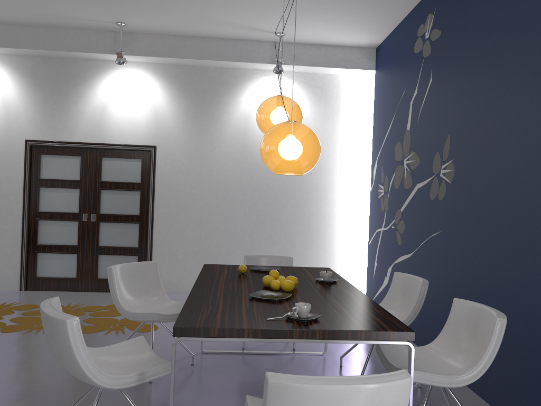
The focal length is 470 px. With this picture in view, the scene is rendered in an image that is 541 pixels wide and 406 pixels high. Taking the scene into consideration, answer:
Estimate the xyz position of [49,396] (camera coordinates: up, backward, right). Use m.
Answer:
(-1.29, -3.14, -1.48)

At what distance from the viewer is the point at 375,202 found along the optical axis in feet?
20.2

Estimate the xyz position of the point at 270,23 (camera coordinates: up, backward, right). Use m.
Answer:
(2.17, -5.66, 0.00)

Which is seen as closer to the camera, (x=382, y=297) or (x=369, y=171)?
(x=382, y=297)

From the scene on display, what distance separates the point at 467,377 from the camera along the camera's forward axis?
2456 millimetres

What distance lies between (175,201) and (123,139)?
3.63 feet

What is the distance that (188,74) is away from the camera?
21.4ft

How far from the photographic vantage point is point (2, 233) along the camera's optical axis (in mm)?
6367

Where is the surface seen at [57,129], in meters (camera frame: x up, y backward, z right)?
(1.00, -6.41, -2.91)

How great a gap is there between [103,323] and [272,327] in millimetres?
3360

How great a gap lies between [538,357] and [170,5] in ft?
15.8

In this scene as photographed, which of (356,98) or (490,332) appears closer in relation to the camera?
(490,332)

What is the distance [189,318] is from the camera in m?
2.27

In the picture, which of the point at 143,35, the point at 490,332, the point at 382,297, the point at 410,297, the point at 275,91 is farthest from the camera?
the point at 275,91

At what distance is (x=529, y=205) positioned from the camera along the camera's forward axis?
2921 mm

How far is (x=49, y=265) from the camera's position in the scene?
645cm

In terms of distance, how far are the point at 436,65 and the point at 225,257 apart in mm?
3714

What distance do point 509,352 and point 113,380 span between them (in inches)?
97.1

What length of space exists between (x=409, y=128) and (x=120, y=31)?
371 cm

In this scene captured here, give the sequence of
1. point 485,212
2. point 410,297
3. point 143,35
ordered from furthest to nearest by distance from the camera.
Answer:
point 143,35
point 410,297
point 485,212

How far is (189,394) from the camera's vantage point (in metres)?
3.26

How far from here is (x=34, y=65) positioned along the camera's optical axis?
6.38 meters
